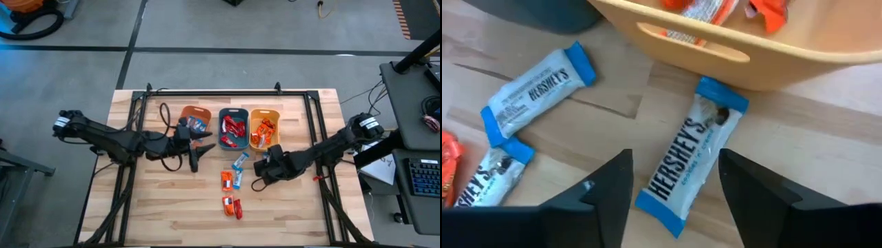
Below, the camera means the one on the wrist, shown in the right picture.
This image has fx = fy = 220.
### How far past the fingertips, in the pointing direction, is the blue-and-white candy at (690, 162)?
~2.5 centimetres

